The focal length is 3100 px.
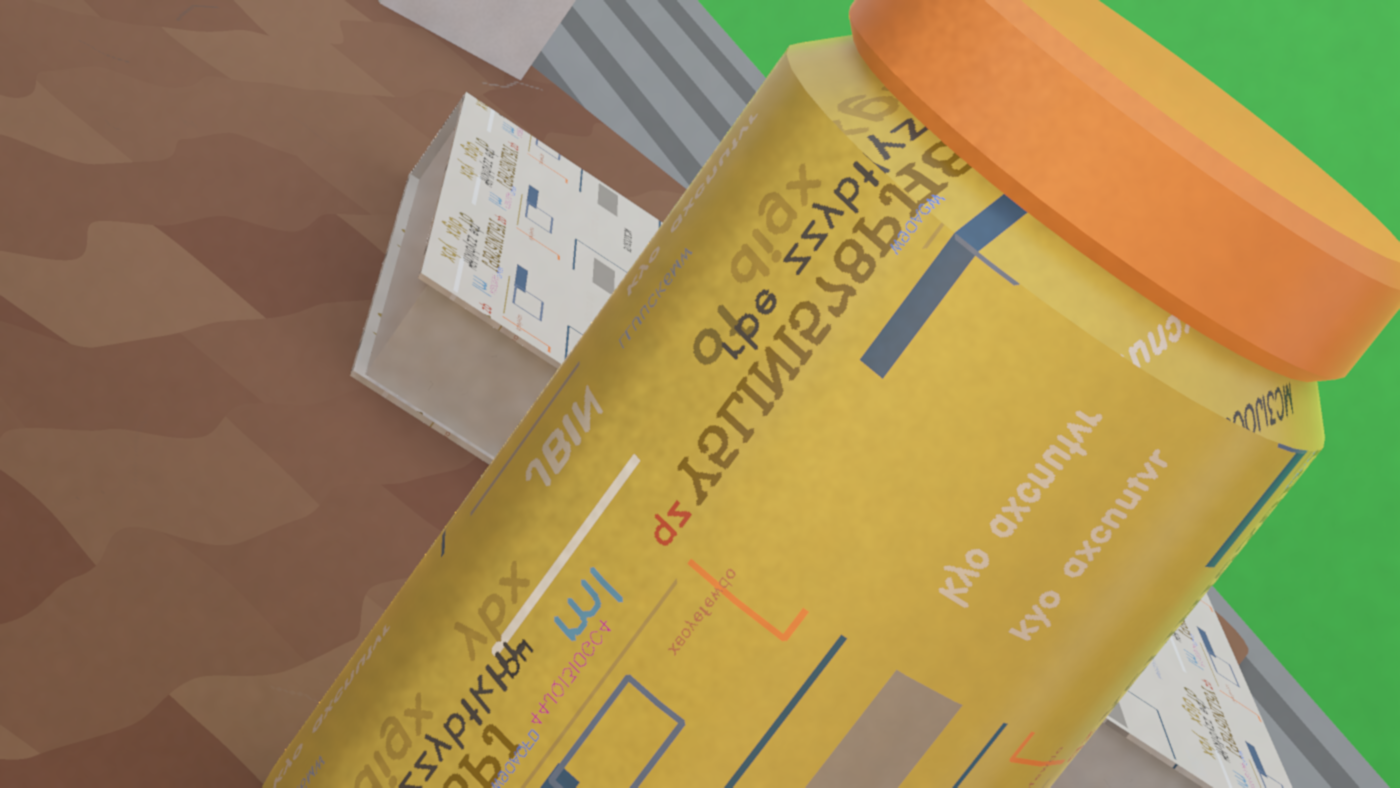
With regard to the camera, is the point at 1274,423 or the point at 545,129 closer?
the point at 1274,423

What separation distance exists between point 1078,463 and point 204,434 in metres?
0.17

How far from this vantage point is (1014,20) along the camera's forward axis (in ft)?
0.95

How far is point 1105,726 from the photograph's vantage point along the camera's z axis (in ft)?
1.67

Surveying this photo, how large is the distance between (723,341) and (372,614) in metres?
0.13

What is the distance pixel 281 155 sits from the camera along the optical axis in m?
0.56

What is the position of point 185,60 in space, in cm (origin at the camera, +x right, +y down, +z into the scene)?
(-9.5, -6.2, 57.5)

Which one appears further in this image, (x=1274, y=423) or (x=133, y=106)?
(x=133, y=106)

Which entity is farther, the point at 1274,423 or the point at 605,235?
the point at 605,235

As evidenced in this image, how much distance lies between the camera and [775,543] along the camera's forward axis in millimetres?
296

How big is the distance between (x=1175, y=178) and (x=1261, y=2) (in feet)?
11.07

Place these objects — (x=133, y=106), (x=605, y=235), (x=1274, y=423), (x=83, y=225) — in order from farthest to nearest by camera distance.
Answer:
(x=605, y=235) → (x=133, y=106) → (x=83, y=225) → (x=1274, y=423)

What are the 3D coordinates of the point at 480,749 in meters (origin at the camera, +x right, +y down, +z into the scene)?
(-0.022, 0.035, 0.309)

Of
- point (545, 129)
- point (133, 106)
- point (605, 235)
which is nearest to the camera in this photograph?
point (133, 106)

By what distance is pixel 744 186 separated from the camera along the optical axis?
12.01 inches

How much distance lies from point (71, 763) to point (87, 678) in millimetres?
20

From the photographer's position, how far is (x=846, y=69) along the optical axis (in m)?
0.31

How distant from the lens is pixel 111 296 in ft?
1.48

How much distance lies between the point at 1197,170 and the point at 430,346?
0.22 metres

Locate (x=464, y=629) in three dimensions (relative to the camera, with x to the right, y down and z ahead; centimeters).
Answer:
(-2.4, 2.4, 31.4)

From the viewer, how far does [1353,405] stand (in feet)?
11.32

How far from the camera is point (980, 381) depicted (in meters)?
0.29

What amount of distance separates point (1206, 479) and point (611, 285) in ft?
0.84
